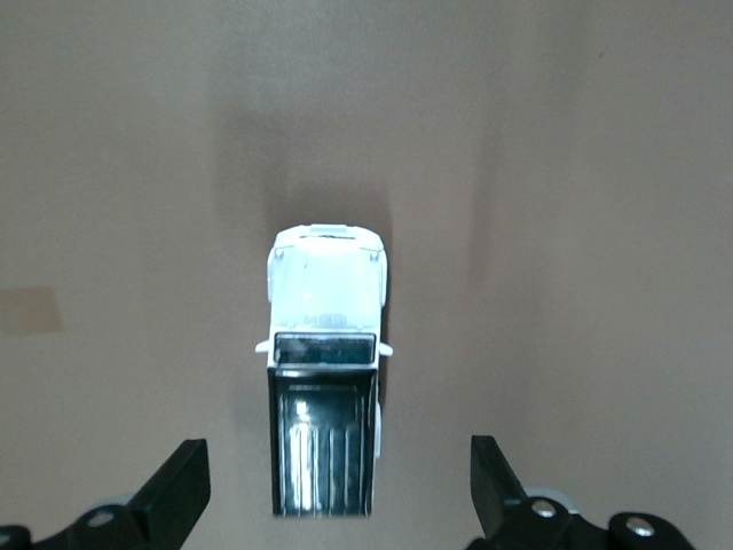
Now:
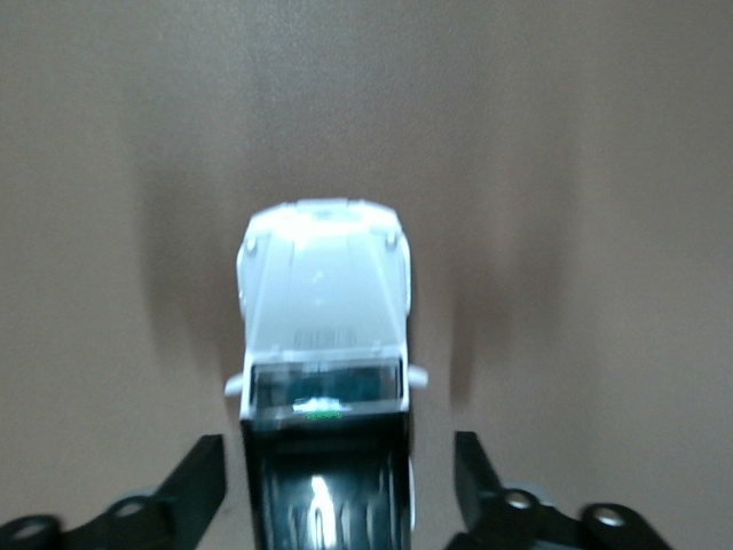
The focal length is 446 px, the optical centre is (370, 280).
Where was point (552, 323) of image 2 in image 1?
out of view
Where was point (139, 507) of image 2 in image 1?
on the gripper
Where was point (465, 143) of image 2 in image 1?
[448, 481]
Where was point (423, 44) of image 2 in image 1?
[430, 432]
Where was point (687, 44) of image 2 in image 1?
[585, 441]
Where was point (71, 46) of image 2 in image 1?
[222, 419]
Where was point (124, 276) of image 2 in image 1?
[232, 533]
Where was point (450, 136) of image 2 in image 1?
[440, 477]
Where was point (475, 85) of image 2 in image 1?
[458, 453]
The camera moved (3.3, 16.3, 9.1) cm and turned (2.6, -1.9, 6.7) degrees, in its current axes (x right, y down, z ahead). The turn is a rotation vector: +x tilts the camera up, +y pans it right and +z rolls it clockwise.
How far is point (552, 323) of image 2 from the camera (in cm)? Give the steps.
Match in image 1: out of view, so can't triangulate
Depth ≈ 16.3 cm
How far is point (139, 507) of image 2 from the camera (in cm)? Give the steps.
Match in image 1: it moves with the camera, so can't triangulate
Depth ≈ 10.8 cm
